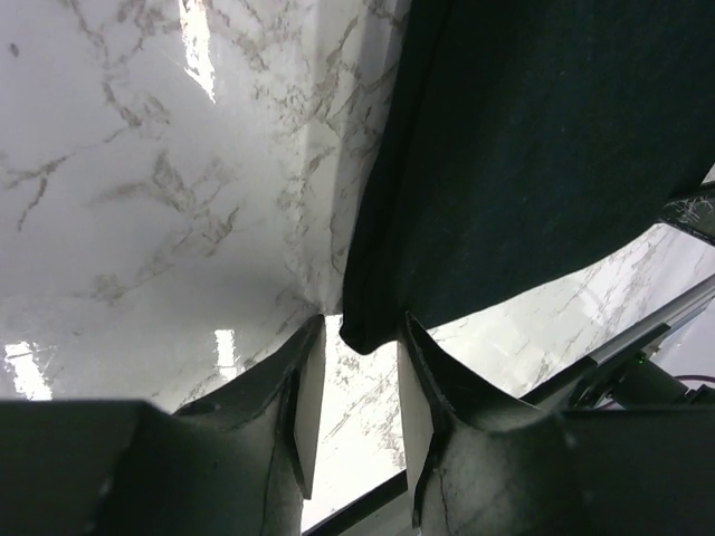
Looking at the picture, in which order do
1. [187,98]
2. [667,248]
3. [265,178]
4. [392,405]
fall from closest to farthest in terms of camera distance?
[187,98], [265,178], [392,405], [667,248]

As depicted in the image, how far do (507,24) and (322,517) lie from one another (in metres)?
0.267

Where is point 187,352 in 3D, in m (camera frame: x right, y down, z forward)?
(-0.050, 0.024, 0.124)

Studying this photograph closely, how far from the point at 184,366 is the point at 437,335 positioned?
0.120 metres

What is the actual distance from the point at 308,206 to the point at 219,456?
82mm

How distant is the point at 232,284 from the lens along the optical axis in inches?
4.72

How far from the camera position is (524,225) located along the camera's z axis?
17.9cm

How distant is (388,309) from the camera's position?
154 millimetres

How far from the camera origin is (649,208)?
0.829 feet

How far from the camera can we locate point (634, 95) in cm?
17.2

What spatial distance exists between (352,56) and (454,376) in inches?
3.00

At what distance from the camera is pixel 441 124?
120 millimetres

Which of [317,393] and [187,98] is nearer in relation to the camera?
[187,98]

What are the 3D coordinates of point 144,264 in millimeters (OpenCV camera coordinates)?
(-51, -1, 102)

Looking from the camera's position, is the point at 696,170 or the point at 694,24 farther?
the point at 696,170

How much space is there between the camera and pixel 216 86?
0.290 feet

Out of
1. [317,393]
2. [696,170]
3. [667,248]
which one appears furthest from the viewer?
[667,248]

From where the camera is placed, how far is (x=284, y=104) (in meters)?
0.099

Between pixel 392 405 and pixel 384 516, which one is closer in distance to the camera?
pixel 392 405

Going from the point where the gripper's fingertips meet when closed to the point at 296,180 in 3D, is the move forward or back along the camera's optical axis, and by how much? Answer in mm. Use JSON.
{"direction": "back", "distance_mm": 37}

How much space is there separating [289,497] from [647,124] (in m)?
0.208

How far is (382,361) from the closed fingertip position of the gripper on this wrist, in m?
0.050

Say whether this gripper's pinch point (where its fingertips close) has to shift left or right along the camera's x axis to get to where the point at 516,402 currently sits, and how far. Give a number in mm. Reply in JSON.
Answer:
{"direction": "right", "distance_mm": 29}

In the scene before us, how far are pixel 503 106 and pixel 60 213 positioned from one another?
11.2 cm

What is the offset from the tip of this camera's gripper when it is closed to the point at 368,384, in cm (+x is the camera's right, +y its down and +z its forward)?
(0.4, 3.3, 4.8)

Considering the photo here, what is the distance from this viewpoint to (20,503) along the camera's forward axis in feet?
0.097

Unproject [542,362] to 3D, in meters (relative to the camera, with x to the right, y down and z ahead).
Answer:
(0.139, 0.072, 0.338)
